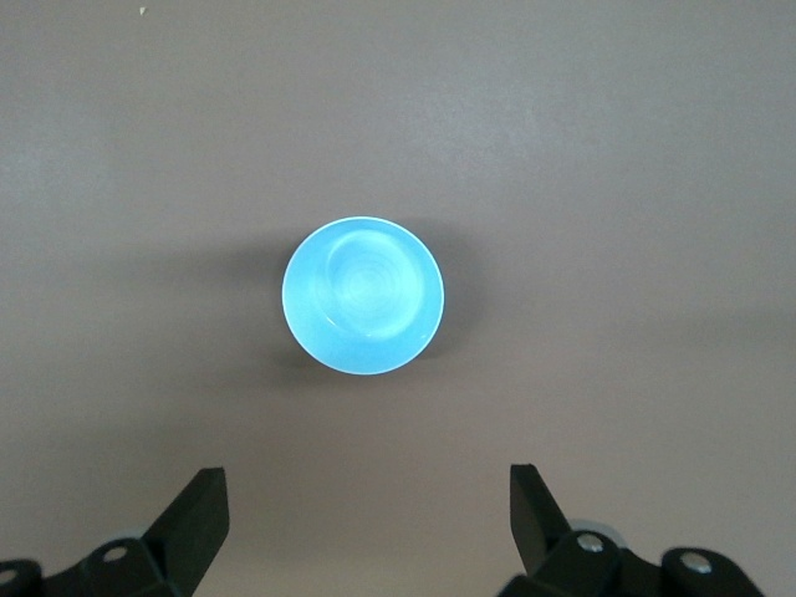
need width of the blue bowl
About 12.3 cm.
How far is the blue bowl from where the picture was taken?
About 40.2 cm.
